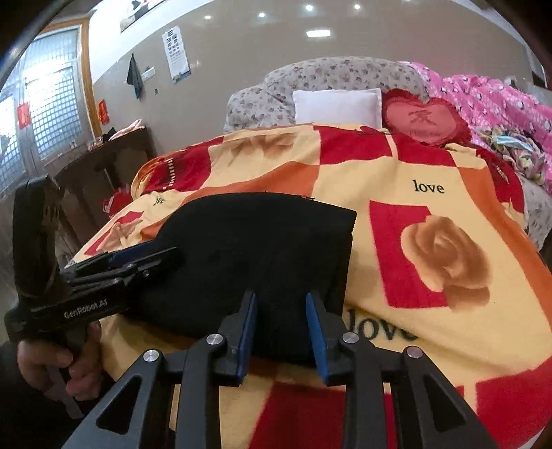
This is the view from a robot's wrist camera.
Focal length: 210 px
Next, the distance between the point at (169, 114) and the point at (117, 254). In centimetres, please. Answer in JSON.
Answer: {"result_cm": 173.7}
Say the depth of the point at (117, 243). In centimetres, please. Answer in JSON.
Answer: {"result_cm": 29.4}
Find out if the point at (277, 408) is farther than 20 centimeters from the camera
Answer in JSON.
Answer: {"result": false}
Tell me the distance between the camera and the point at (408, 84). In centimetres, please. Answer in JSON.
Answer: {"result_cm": 65.3}
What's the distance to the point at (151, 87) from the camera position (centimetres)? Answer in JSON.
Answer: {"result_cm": 118.2}
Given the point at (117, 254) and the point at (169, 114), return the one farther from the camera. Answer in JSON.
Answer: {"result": "point at (169, 114)"}
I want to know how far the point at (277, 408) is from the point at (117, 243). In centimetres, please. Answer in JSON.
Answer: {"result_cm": 35.6}
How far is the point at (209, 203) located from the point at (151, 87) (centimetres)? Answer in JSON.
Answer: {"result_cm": 191.8}
